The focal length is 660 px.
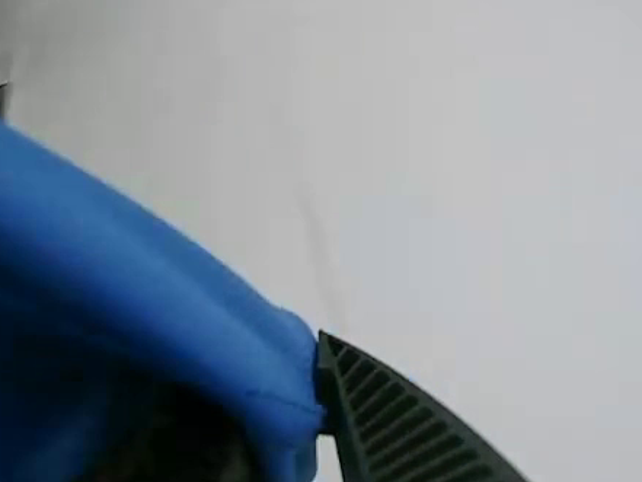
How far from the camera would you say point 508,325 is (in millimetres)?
393

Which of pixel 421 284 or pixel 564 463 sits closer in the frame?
pixel 564 463

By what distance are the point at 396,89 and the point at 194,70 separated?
0.203m

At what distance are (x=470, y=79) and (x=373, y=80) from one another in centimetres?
7.9

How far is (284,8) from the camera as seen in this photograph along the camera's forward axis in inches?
23.24

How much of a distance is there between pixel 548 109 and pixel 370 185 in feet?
0.433

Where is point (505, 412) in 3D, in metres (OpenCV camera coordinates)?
(0.105, 0.098, 0.372)

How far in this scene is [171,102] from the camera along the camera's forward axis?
1.959ft

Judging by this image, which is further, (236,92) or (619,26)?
(236,92)

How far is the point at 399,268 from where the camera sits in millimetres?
438

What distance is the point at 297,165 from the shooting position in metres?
0.511

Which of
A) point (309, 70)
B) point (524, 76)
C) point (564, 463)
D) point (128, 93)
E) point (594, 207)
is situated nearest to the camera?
point (564, 463)

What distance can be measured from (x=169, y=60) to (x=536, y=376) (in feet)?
1.433

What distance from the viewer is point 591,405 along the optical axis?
356 mm

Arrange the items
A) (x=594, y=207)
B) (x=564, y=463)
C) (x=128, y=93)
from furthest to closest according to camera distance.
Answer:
1. (x=128, y=93)
2. (x=594, y=207)
3. (x=564, y=463)

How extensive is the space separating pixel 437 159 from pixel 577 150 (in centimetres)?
9.3

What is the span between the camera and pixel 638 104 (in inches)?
16.29

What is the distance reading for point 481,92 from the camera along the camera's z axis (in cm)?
46.8

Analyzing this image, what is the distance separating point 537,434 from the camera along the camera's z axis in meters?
0.361

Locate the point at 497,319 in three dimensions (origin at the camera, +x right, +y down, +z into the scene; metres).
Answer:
(0.107, 0.048, 0.397)

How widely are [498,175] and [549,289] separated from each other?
8.7cm

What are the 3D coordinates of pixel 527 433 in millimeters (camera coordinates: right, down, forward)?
(115, 107, 364)
